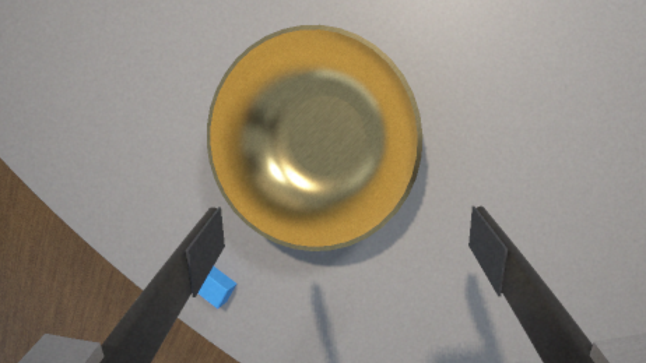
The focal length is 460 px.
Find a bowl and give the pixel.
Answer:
(315, 137)

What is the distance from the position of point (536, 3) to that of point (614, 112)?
9.0 centimetres

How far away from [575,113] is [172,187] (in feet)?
1.009

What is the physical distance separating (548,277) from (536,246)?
0.082ft

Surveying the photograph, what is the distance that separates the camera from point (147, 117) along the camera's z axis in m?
0.359

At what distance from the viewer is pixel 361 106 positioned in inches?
11.89

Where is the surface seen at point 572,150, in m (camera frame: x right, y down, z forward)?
(0.164, -0.020, 0.270)

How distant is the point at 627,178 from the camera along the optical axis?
0.260 metres

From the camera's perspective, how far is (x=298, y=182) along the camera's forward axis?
1.055 ft

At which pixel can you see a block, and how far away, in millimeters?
[217,288], 341 millimeters

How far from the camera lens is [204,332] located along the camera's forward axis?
0.373 metres

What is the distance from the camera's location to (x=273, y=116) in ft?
1.045

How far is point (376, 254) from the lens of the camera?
12.54 inches

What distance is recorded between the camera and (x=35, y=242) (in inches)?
65.99

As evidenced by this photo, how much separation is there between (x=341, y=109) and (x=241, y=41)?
0.094 metres

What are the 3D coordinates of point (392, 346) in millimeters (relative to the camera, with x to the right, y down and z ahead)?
(51, 125, 326)
